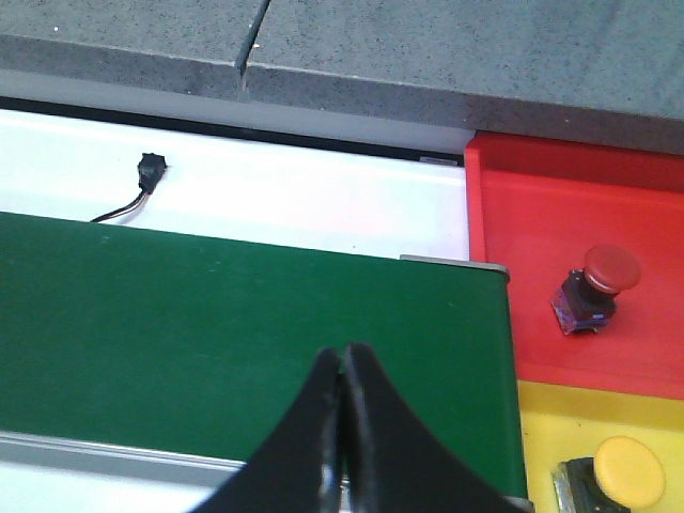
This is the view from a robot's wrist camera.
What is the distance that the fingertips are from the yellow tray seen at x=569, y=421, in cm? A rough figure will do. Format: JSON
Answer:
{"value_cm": 33}
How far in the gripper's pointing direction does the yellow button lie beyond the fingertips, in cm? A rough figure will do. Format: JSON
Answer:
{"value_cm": 13}
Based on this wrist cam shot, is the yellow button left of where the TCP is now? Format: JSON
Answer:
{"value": false}
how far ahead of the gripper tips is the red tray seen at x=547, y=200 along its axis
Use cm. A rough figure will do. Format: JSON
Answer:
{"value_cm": 40}
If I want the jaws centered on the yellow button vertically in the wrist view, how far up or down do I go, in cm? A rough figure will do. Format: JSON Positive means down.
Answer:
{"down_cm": 15}
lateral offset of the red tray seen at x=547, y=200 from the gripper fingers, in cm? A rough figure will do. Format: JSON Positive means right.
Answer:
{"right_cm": 20}
